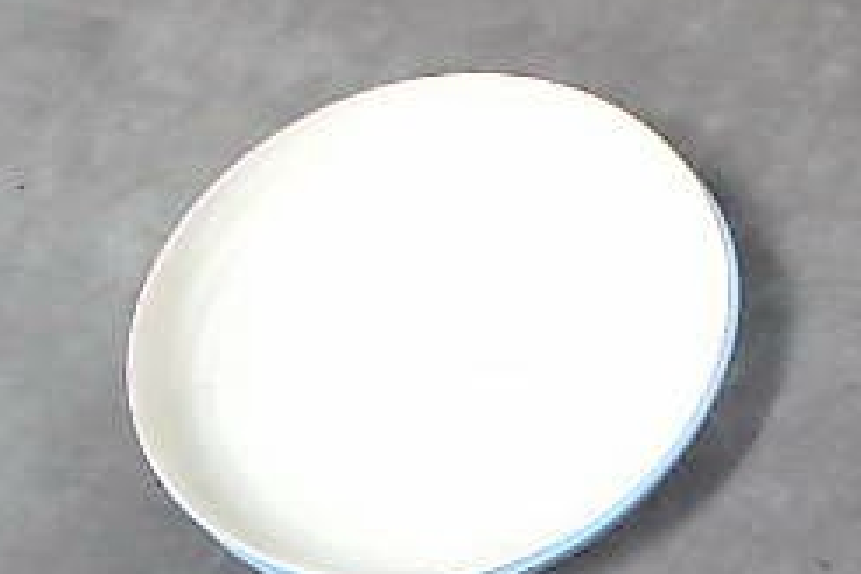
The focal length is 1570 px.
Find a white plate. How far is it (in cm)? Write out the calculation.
Location: (428, 320)
Opposite edges: (226, 545), (647, 124)
Apparent span = sqrt((647 - 226)**2 + (545 - 124)**2) = 595 px
Physical span ~ 19.7 cm
Distance from the camera = focal length * physical span / apparent span = 1570 * 19.7 / 595 = 52.0 cm
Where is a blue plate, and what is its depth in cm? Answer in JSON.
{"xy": [502, 572], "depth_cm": 45.9}
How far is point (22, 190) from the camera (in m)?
0.65
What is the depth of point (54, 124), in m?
0.67
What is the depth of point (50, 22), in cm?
70.6
